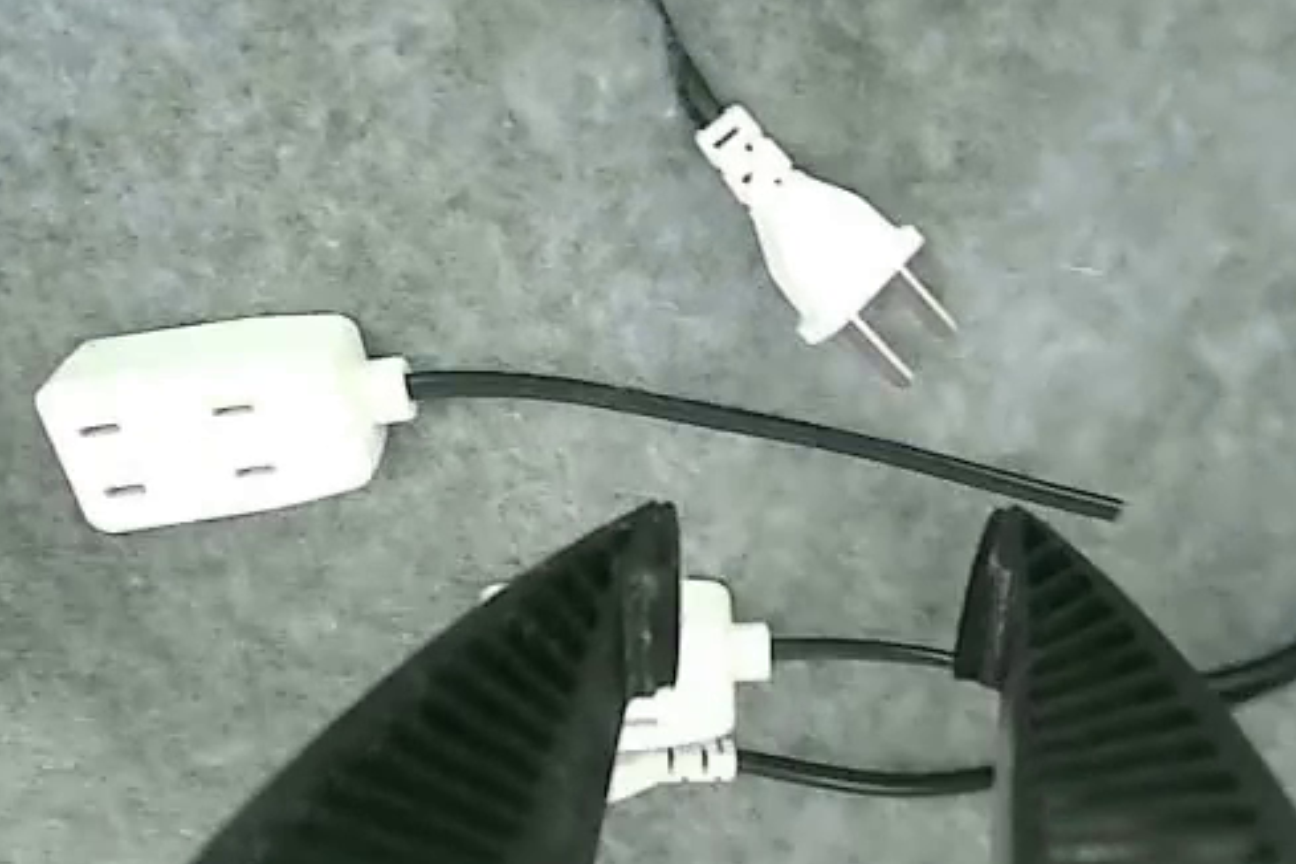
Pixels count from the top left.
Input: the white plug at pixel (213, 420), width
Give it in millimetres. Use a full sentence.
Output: The white plug at pixel (213, 420) is approximately 32 mm in width.
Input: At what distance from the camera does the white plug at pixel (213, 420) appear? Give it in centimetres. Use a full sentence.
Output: The camera sees the white plug at pixel (213, 420) at a depth of 19.5 cm.
